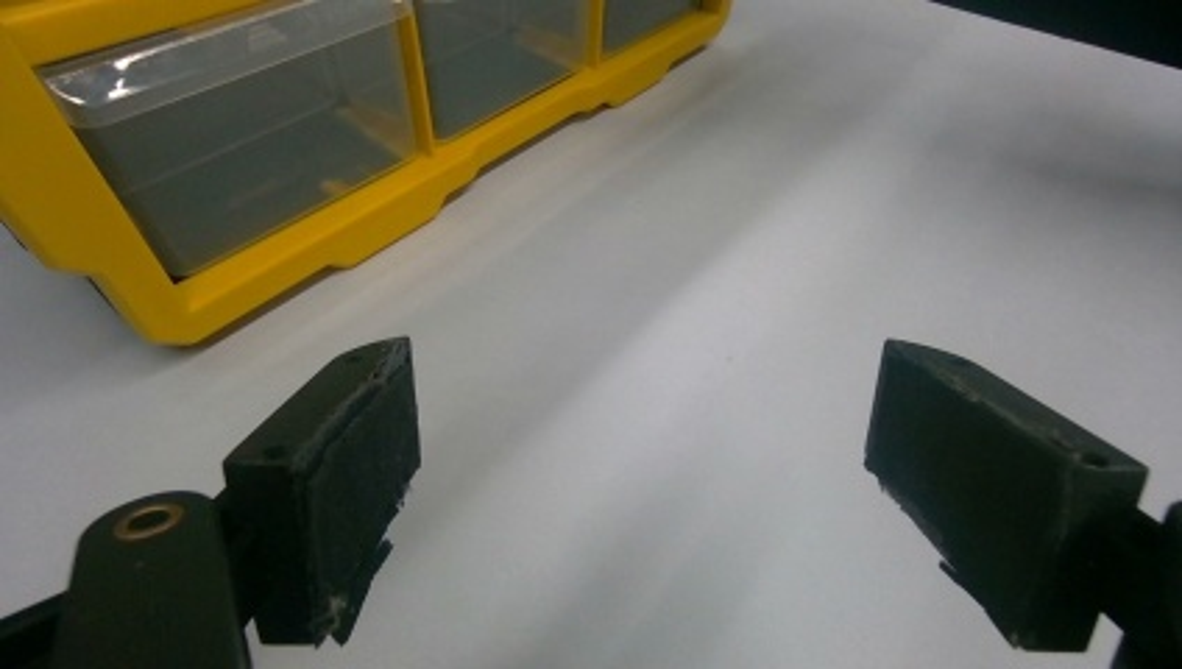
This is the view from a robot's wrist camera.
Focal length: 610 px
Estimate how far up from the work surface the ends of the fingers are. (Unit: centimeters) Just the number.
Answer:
10.4
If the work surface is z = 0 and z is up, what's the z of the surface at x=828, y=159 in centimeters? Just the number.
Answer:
0.0
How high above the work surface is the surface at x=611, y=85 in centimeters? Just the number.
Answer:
1.7
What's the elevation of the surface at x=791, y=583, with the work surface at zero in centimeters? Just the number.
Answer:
0.0
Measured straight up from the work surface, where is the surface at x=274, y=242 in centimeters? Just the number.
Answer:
2.4
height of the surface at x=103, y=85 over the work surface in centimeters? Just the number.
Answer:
10.3
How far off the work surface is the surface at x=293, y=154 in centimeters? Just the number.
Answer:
5.3
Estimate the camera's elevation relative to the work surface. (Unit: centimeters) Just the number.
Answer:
19.6
